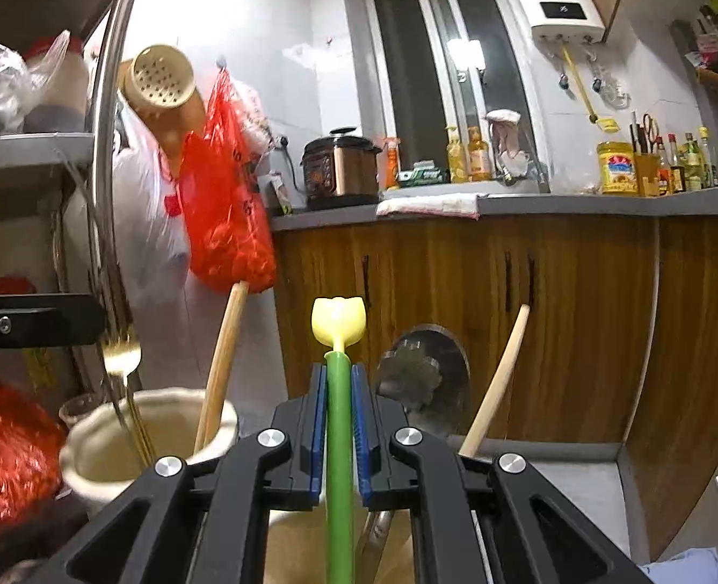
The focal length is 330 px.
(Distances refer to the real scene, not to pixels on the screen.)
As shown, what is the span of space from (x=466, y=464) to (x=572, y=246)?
2.683ft

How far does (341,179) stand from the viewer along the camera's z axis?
1.052 metres

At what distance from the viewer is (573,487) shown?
0.691 metres

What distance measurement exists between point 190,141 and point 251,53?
681mm

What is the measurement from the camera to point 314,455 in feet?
0.248

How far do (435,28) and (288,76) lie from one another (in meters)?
0.851

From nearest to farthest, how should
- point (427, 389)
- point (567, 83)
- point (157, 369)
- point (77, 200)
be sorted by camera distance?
point (427, 389)
point (77, 200)
point (157, 369)
point (567, 83)

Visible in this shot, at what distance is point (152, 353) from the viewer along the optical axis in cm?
69.3

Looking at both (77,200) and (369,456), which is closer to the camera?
(369,456)

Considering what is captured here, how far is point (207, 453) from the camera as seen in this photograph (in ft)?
0.305

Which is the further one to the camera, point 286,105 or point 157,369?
point 286,105

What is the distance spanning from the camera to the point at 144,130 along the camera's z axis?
551 millimetres

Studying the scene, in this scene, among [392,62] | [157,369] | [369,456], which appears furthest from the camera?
[392,62]

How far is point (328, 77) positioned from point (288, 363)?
1.279 m

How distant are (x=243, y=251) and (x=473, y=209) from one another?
1.947ft

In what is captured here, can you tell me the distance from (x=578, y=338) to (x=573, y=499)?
1.531ft

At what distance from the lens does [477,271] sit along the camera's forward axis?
2.687 feet

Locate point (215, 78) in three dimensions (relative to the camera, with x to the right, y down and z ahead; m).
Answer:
(-0.452, -0.695, 0.833)

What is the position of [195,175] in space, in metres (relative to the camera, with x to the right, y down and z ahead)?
(-0.369, -0.268, 0.658)

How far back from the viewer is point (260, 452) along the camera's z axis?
0.234 feet

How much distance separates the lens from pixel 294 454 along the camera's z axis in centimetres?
7.5

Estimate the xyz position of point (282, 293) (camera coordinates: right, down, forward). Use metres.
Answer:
(-0.261, 0.003, 1.115)

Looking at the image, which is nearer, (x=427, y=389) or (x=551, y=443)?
(x=427, y=389)
